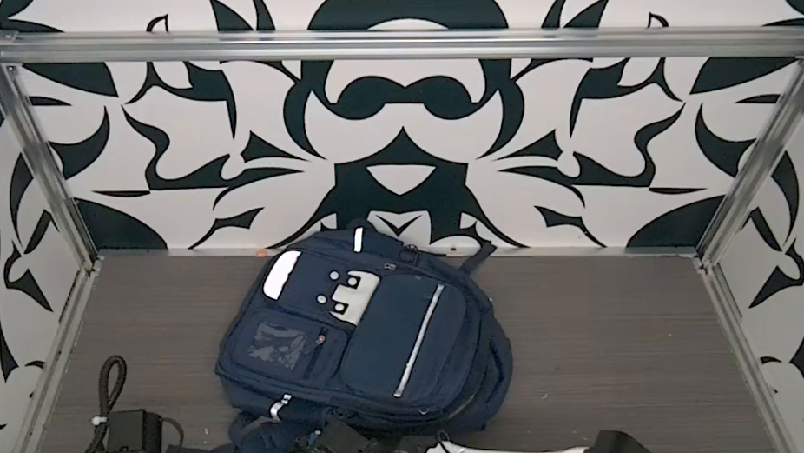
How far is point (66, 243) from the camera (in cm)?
122.8
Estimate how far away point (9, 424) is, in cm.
102.6
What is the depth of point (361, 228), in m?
1.186
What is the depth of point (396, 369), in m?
1.001
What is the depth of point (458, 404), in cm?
96.0
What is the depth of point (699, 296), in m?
1.222
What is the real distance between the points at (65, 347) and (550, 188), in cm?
90.9
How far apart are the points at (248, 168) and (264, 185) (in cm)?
4.0
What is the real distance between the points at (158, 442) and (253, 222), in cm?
58.4
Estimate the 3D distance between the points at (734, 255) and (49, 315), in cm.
127.8
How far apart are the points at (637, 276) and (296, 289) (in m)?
0.647
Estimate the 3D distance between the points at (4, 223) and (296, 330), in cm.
48.0
